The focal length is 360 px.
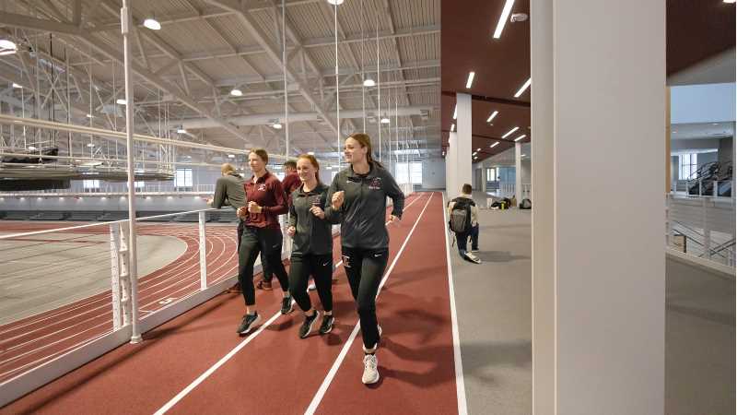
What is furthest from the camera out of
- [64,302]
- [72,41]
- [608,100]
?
[72,41]

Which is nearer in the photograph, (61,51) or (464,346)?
(464,346)

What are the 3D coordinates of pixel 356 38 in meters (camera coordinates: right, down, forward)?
(-0.39, -5.79, 12.31)

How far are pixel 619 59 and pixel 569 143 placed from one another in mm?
353

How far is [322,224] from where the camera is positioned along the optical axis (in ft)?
10.7

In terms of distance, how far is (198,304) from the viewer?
14.3 feet

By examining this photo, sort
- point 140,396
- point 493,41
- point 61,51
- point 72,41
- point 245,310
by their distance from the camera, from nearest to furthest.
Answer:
point 140,396
point 245,310
point 493,41
point 72,41
point 61,51

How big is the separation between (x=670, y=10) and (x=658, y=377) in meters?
6.44

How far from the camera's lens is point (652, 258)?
1.39 metres

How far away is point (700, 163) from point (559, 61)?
114 feet

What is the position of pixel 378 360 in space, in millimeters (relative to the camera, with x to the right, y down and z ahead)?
(78, 1236, 2912)

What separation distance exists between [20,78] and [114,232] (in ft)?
53.2

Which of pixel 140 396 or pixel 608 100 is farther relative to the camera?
pixel 140 396

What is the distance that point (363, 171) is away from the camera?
2.74 m

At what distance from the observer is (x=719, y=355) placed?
2.88 metres

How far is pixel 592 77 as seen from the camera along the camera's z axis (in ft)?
4.54

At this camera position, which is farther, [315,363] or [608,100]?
[315,363]

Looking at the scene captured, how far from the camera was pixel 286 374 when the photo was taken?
8.87 ft

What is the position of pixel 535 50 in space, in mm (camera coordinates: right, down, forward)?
(738, -693, 1586)

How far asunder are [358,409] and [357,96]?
20317 millimetres

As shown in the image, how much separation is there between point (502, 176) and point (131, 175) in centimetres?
5209

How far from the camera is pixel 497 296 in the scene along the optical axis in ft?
14.5

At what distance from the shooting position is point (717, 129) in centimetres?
1661
